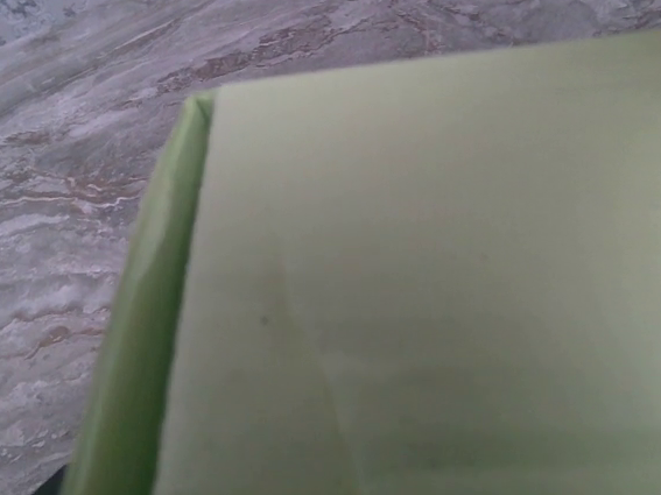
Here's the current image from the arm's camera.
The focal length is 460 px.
Between point (12, 28) and point (364, 7), the lens is nearest to point (364, 7).
The scene depth at point (93, 37) is 34.2 cm.
When point (9, 297) and point (475, 7) are compared by camera distance, the farther is point (475, 7).
The segment joining point (368, 1) and point (93, 37) has a length of 21.0 cm.
